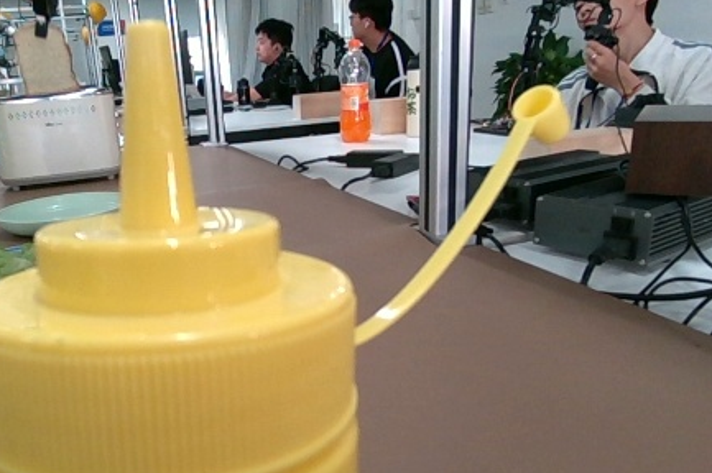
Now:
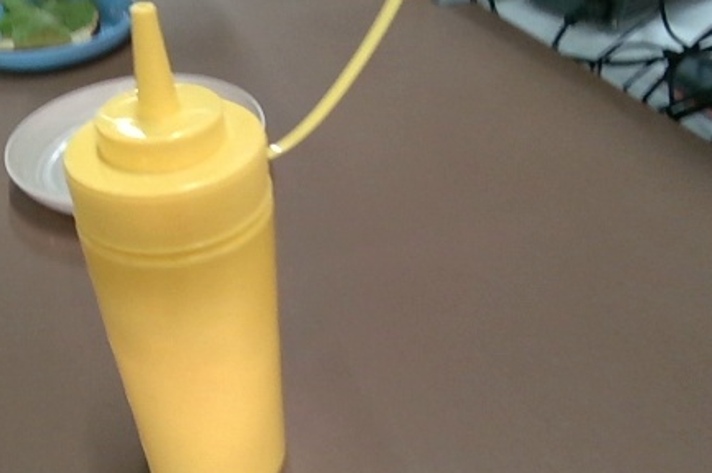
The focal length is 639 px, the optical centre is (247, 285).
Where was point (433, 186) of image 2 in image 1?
[498, 448]
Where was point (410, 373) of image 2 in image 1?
out of view
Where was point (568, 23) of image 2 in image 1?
[593, 262]
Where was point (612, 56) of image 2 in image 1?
[655, 290]
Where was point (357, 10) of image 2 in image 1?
[360, 256]
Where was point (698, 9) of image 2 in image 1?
out of view
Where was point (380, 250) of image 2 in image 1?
out of view
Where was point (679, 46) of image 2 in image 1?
out of view
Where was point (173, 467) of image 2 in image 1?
out of view
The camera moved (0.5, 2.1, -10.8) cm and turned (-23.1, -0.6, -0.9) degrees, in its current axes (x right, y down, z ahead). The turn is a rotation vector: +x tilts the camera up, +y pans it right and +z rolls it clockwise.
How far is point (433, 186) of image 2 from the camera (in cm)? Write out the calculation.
Match in image 1: (498, 448)
Lens distortion: small
With the camera's turn undone = (498, 448) rotated by (23.1, 0.6, 0.9) degrees = (500, 190)
Disparity in x = 500 - 433 = 67 px
Pixels from centre = 500 - 247 = 253 px
Depth = (focal length * move right - pixels from centre * move ahead) / disparity = (639 * 0.5 - 253 * (-10.8)) / 67 = (319.5 - (-2732.4)) / 67 = 3051.9 / 67 = 45.6 cm
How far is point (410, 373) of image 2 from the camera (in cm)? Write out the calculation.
Match in image 1: out of view, so can't triangulate
Estimated depth ~ 32.2 cm
